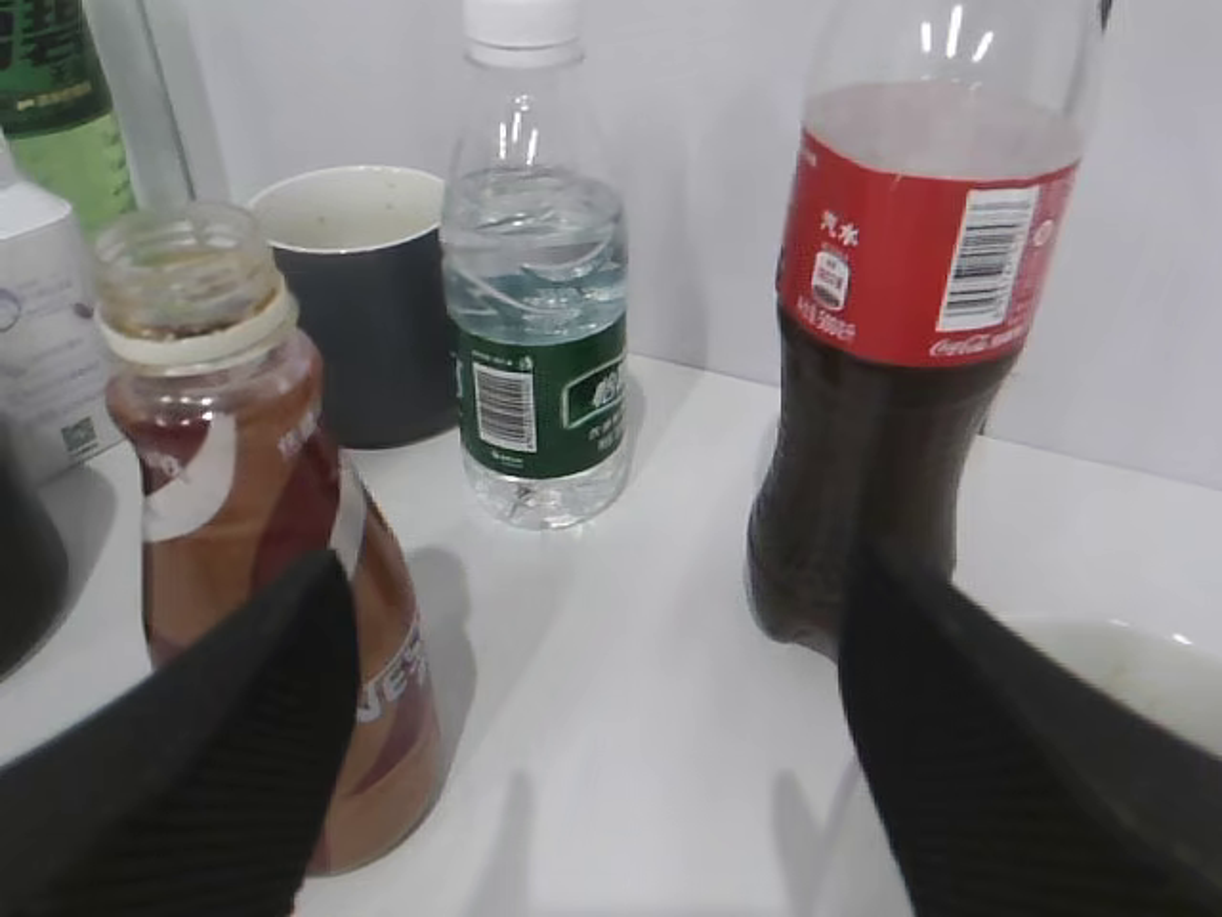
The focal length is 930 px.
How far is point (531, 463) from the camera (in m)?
0.307
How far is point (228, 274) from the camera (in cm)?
15.5
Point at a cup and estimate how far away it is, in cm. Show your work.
Location: (354, 230)
Endpoints: (345, 166), (363, 447)
Size in the image = √((363 - 345)² + (447 - 166)²) = 282 px
Physical size ≈ 11.4 cm
Depth = focal length × physical size / size in the image = 930 × 11.4 / 282 = 37.6 cm
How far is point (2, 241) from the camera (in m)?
0.304
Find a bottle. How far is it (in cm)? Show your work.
Location: (531, 220)
Endpoints: (444, 265), (627, 263)
Size in the image = √((627 - 444)² + (265 - 263)²) = 183 px
Physical size ≈ 5.6 cm
Depth = focal length × physical size / size in the image = 930 × 5.6 / 183 = 28.5 cm
